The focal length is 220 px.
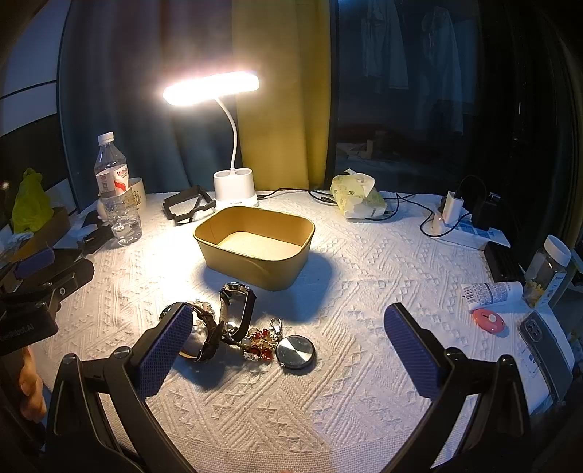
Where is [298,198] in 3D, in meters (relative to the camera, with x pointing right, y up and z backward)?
(0.022, 0.099, -0.520)

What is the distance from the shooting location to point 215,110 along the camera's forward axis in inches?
17.75

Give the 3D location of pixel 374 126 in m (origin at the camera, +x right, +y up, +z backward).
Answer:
(0.222, 0.302, -0.502)

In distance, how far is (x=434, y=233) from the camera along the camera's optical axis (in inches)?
14.83

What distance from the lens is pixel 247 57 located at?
357 millimetres

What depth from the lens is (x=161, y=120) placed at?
0.447 metres

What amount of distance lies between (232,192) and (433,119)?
1.942ft

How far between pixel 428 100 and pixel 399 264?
19.87 inches

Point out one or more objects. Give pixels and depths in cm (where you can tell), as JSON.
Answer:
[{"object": "round metal pendant", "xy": [295, 352], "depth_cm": 20.1}, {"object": "phone", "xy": [547, 349]}, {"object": "tissue pack", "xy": [359, 198], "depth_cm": 40.3}, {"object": "dark-strapped watch", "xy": [237, 309], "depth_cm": 24.2}]

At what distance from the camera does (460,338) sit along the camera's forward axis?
0.631 ft

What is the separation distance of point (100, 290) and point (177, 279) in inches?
5.77

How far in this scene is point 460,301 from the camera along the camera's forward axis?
237 millimetres

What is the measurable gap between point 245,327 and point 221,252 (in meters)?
0.097

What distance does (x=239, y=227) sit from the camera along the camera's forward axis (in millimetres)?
381

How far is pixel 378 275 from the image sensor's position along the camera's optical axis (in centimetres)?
29.8

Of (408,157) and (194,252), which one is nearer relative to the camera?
(194,252)

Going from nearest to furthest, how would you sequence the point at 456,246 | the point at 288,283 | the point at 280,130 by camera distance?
the point at 288,283 < the point at 456,246 < the point at 280,130

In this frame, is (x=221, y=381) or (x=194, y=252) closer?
(x=221, y=381)
